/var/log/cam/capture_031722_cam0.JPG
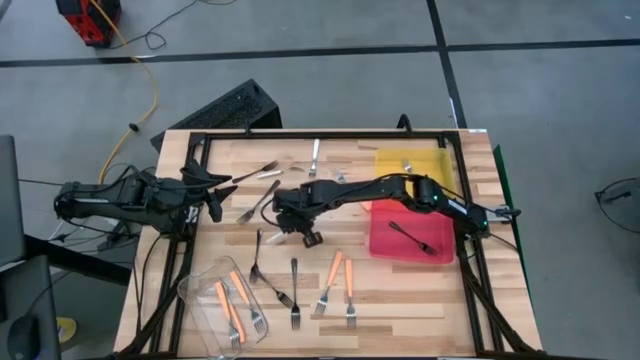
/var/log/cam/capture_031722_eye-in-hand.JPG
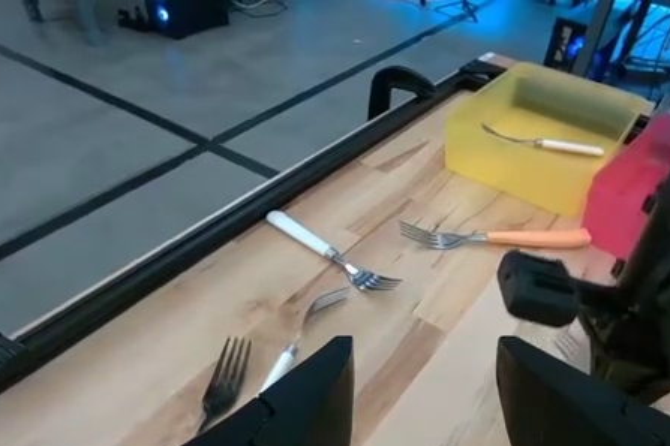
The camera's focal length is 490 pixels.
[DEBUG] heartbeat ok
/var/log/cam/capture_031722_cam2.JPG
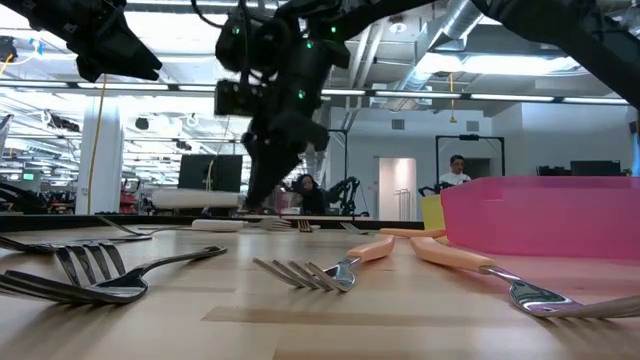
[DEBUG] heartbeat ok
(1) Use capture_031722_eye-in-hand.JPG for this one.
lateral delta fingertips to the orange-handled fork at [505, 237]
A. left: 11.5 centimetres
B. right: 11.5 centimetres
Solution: B
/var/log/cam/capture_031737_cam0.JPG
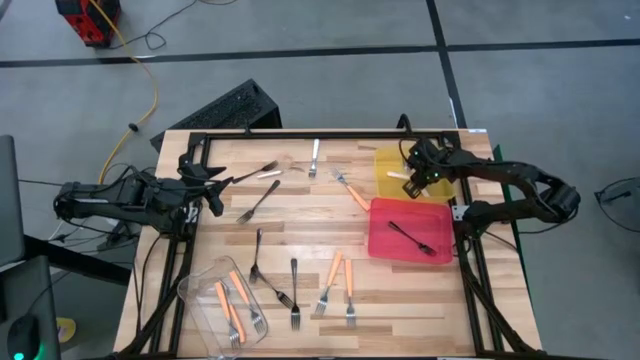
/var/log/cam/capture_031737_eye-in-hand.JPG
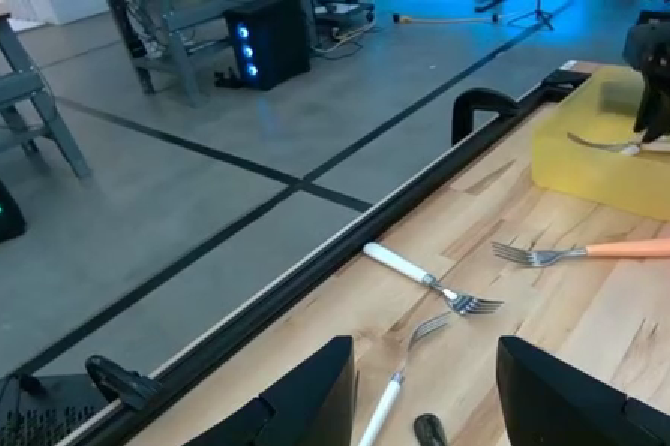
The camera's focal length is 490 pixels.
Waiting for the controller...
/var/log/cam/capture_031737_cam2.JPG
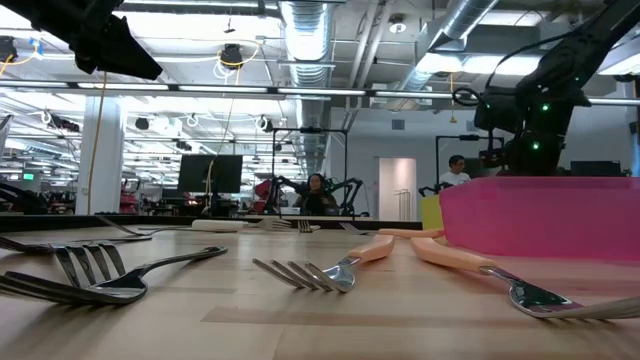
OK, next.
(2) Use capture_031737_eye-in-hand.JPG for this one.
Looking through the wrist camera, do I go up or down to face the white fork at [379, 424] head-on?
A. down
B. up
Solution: A
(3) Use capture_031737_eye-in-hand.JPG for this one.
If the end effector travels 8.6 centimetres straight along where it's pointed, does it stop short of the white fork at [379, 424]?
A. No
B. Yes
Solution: B
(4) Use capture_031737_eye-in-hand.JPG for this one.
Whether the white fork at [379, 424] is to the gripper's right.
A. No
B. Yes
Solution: A
